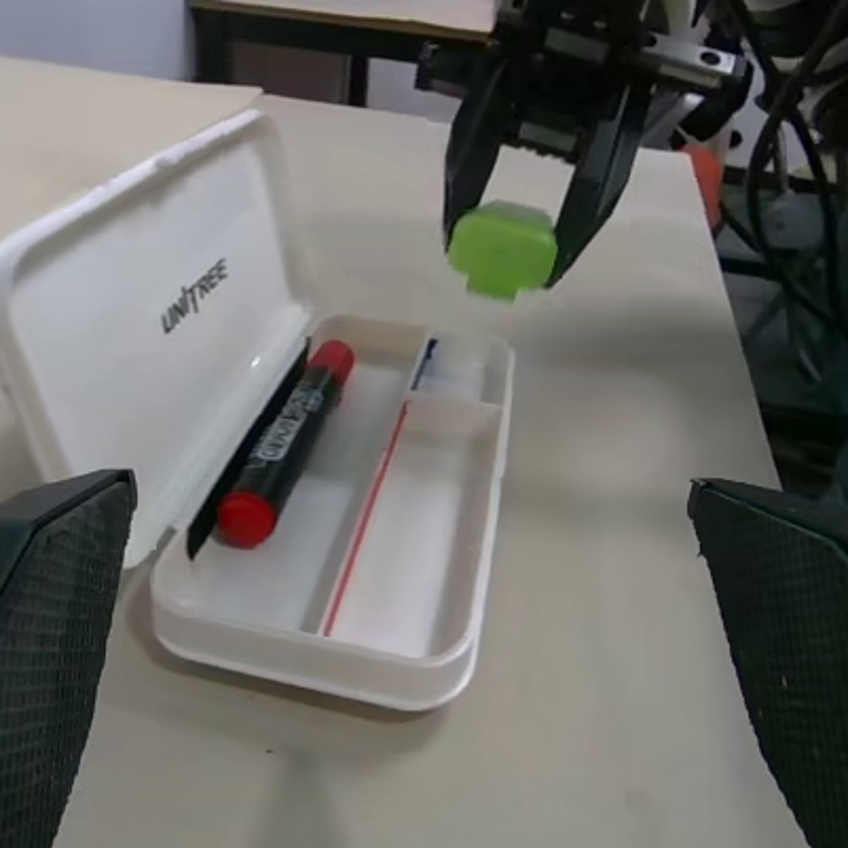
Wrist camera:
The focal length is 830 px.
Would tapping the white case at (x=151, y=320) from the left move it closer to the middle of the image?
Yes.
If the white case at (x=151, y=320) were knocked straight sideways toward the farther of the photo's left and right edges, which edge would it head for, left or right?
Right.
